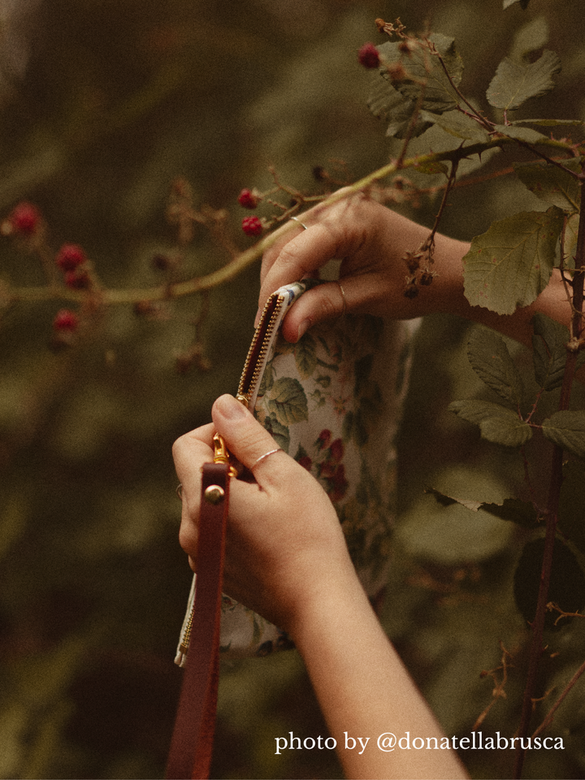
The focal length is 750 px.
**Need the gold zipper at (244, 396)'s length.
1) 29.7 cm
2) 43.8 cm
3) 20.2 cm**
3

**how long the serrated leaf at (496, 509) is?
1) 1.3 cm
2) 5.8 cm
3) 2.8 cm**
2

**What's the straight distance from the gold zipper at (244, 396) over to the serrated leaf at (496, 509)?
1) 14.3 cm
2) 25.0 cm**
1

